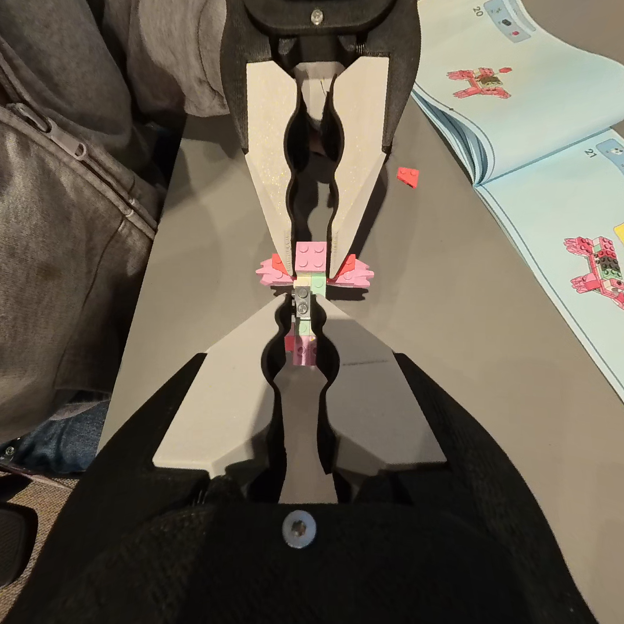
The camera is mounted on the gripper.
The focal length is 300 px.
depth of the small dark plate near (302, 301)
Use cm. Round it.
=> I'd say 15 cm.
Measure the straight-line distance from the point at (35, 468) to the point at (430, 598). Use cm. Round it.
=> It comes to 44 cm.
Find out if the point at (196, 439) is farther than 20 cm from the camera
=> No.
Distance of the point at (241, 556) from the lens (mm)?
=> Roughly 45 mm from the viewpoint.
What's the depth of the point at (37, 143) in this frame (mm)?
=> Roughly 158 mm.
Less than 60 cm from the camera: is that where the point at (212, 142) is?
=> Yes.
